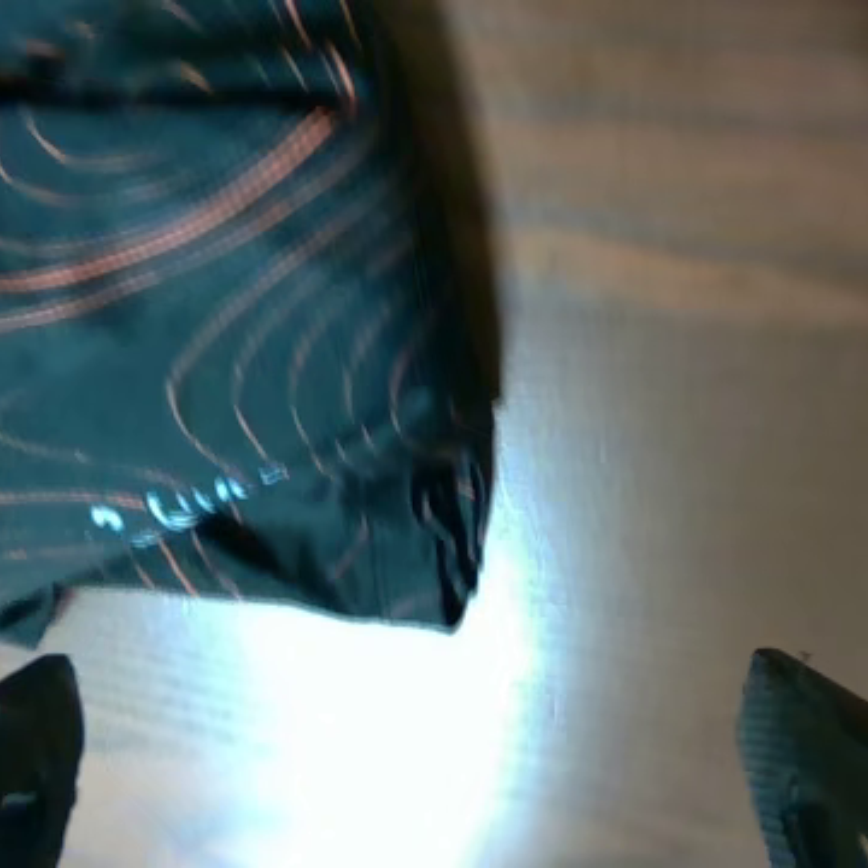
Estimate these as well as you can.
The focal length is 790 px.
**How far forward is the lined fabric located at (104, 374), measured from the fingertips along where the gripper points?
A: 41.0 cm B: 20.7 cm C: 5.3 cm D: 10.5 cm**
D: 10.5 cm

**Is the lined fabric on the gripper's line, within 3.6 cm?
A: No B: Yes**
A: No

